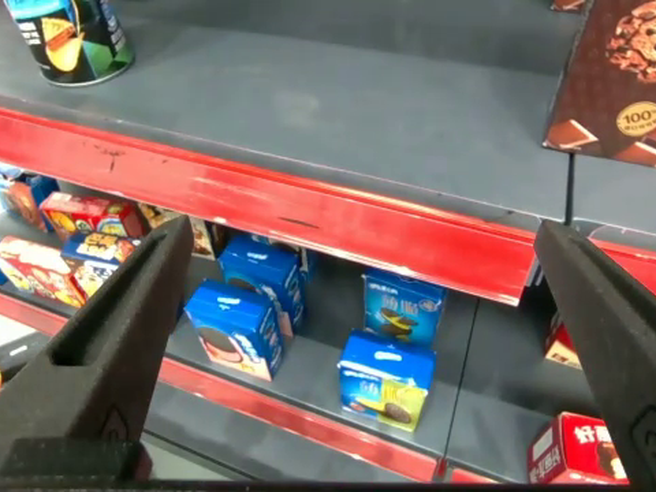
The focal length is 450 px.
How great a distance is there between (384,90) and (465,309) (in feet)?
1.45

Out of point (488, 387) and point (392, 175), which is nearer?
point (392, 175)

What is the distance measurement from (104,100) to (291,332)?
401 millimetres

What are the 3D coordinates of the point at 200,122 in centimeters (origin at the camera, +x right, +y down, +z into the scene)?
(-8.4, -8.1, 29.3)

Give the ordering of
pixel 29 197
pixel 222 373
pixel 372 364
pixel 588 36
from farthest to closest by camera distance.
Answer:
pixel 29 197
pixel 222 373
pixel 372 364
pixel 588 36

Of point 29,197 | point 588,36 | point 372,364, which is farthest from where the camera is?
point 29,197

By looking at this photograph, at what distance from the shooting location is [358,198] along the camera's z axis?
0.807ft

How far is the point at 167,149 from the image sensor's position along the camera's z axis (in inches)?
11.05

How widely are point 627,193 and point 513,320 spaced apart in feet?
1.50

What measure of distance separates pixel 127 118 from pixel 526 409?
0.56 meters

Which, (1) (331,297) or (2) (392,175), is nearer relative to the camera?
(2) (392,175)

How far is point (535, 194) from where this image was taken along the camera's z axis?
0.23 metres

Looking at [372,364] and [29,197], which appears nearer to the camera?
[372,364]

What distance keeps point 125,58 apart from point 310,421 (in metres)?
0.47

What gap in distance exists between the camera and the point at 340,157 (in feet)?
0.86

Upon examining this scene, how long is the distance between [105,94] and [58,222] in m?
0.55

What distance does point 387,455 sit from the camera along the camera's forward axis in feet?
1.91

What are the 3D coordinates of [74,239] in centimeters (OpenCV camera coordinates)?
(-33.7, -0.8, 59.7)

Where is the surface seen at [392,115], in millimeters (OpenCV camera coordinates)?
(41, -84, 285)

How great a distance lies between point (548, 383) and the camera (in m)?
0.59

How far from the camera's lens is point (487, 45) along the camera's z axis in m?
0.34

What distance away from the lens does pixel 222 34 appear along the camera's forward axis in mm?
371

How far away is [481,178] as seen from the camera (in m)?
0.24
